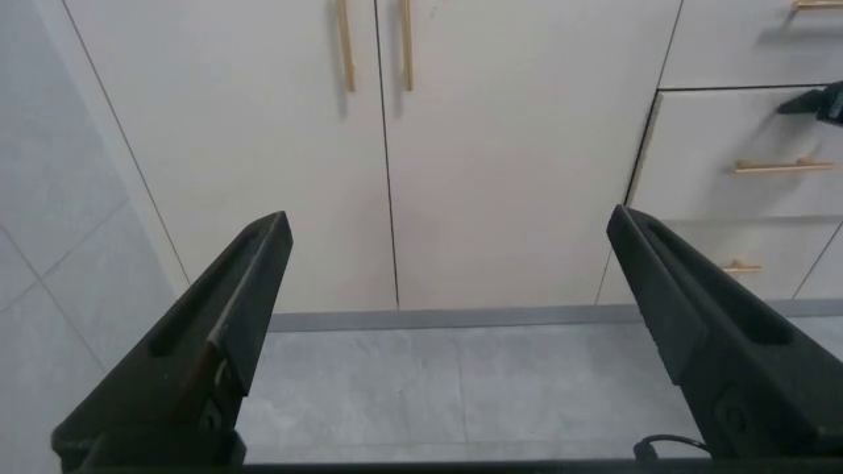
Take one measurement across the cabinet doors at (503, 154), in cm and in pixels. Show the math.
Physical size ~ 39.4 cm
Endpoints: (389, 154), (632, 154)
Size in the image = 632 - 389 = 243 px
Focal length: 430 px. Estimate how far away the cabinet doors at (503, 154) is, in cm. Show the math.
Distance = focal length * physical size / size in the image = 430 * 39.4 / 243 = 69.7 cm
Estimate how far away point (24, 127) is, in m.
0.547
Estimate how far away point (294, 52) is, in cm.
59.7
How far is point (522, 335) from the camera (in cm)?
99.5
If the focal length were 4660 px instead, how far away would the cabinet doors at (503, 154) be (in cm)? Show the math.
Distance = focal length * physical size / size in the image = 4660 * 39.4 / 243 = 755.6 cm
